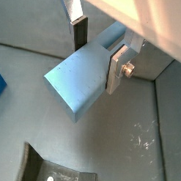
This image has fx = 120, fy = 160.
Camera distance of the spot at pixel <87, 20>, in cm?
About 13.6 cm
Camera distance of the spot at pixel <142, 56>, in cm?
About 30.2 cm
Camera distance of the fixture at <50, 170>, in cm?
About 20.0 cm
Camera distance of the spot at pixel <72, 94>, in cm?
About 10.7 cm
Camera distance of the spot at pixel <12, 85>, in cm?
About 29.3 cm
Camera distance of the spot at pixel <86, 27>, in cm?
About 13.9 cm
